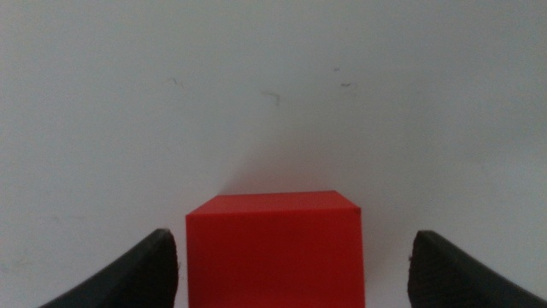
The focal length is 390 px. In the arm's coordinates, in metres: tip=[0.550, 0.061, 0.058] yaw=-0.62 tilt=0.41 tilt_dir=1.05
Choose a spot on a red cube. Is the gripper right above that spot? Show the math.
Red cube: at (275, 248)
Where the gripper would land: (295, 257)
Error right in the picture ≈ -0.006 m
Error up in the picture ≈ 0.003 m
Picture right, in the arm's axes = (cos(yaw), sin(yaw)) = (cos(-0.62), sin(-0.62)) = (0.814, -0.581)
Picture up, in the arm's axes = (-sin(yaw), cos(yaw)) = (0.581, 0.814)
Move = error right * picture right + error up * picture up = -0.006 * (0.814, -0.581) + 0.003 * (0.581, 0.814) = (-0.003, 0.006) m
Target = tip + move = (0.550, 0.061) + (-0.003, 0.006) = (0.547, 0.067) m
Distance to move = sqrt((-0.003)^2 + 0.006^2) = 0.007 m
Lined up (within 0.02 m)? 0.007 < 0.02, so yes
